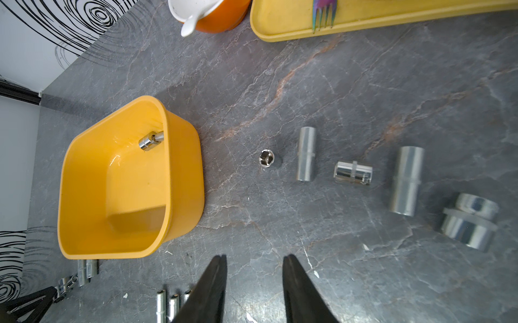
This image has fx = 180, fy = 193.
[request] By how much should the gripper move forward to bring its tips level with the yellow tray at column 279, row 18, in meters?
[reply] Roughly 0.194 meters ahead of the tips.
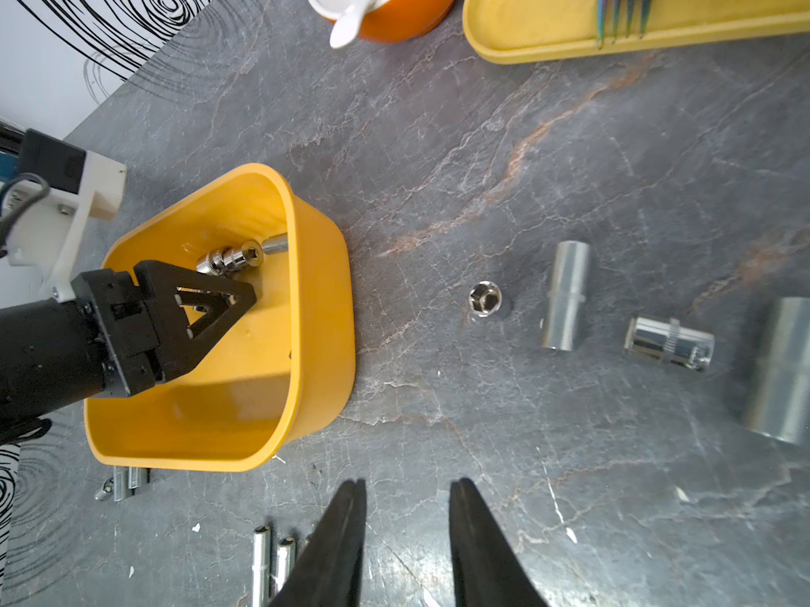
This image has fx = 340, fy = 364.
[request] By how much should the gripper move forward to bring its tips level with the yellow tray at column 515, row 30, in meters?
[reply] Roughly 0.179 meters ahead of the tips.
